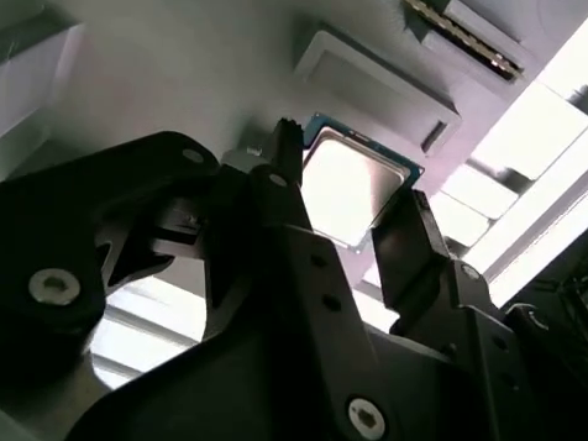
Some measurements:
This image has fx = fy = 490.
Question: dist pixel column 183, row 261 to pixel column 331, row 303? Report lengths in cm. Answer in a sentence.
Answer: Between pixel column 183, row 261 and pixel column 331, row 303, the distance is 14.9cm.

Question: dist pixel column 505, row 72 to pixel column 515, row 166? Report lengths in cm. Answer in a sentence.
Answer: Between pixel column 505, row 72 and pixel column 515, row 166, the distance is 6.2cm.

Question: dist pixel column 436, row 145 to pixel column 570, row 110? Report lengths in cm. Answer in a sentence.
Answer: Between pixel column 436, row 145 and pixel column 570, row 110, the distance is 5.7cm.

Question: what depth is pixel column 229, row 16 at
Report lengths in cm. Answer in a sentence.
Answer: The distance from the camera to pixel column 229, row 16 comes out to 15.9cm.

